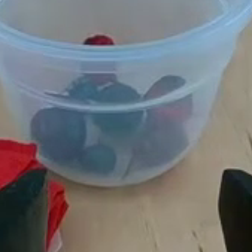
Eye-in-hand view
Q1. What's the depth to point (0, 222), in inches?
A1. Around 3.0 in

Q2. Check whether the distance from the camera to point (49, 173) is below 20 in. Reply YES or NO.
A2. YES

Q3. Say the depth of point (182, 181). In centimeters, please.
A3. Around 20.8 cm

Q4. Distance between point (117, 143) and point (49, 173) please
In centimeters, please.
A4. Around 4.6 cm

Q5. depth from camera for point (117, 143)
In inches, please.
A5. Around 6.9 in

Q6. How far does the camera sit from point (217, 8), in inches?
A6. Around 7.6 in

